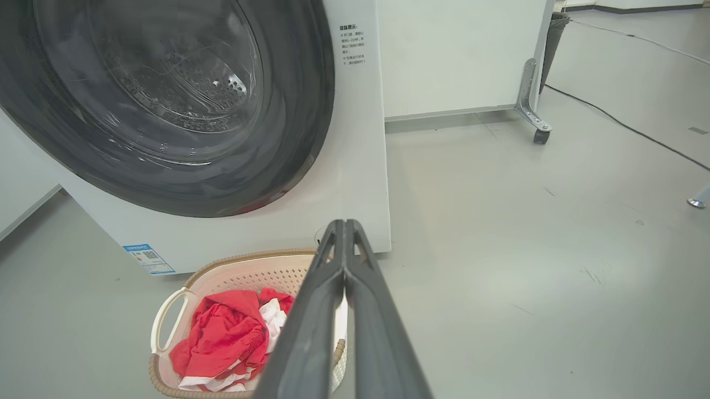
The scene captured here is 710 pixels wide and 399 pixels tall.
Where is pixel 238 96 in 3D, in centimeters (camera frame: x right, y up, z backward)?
(-18.4, 19.7, -42.5)

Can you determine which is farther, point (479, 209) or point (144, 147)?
point (479, 209)

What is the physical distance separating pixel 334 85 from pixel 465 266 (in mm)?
461

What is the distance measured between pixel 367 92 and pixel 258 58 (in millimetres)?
154

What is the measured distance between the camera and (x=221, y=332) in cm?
42.8

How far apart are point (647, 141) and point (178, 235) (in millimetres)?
1399

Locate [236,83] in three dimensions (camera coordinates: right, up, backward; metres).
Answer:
(-0.184, 0.212, -0.417)

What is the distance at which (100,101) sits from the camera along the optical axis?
415 millimetres

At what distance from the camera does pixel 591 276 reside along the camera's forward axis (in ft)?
1.792

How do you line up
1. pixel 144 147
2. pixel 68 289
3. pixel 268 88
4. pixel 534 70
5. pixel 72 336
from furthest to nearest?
pixel 534 70 > pixel 68 289 > pixel 72 336 > pixel 144 147 > pixel 268 88

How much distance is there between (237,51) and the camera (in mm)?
383

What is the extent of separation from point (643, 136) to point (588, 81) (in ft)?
1.872

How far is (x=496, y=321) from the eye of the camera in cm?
50.9

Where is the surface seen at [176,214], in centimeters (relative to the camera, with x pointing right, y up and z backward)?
(-32.9, 1.2, -49.6)

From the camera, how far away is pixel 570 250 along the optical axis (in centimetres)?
59.9

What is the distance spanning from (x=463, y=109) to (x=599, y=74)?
0.939 m

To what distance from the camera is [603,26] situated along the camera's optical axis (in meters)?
2.005

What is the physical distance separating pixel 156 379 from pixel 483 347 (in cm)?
51.4

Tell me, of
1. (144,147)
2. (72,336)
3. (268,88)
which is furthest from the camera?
(72,336)

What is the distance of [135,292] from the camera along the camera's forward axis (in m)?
0.709

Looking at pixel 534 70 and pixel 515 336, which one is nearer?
pixel 515 336

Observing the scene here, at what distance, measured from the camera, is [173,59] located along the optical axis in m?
0.402

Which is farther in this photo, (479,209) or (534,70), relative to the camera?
(534,70)
